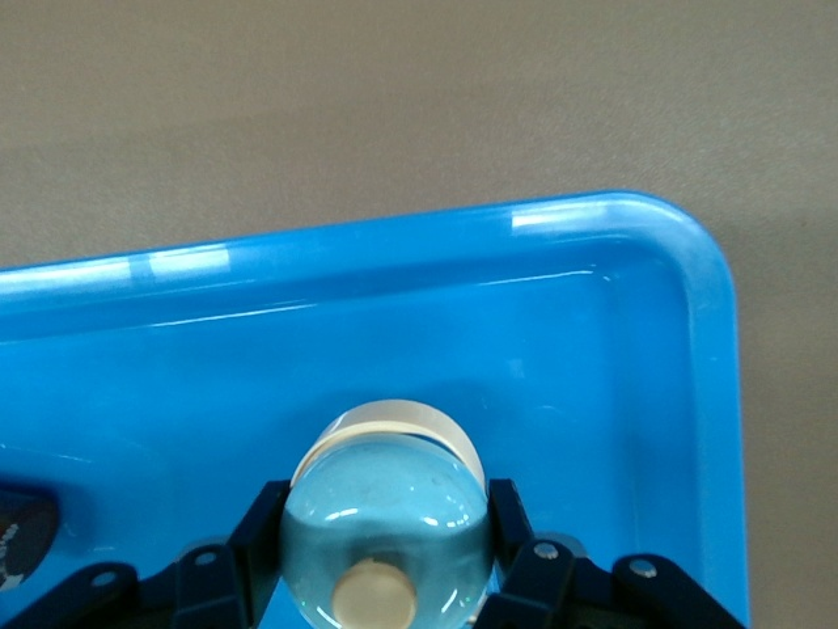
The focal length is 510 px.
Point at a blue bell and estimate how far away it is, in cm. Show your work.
Location: (386, 511)
Edges: (283, 514), (489, 514)
Size in the image = 489 - 283 = 206 px
Actual size ≈ 5.3 cm
Distance = focal length × actual size / size in the image = 510 × 5.3 / 206 = 13.1 cm
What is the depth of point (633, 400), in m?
0.177
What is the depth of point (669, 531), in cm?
17.0
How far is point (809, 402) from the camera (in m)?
0.183
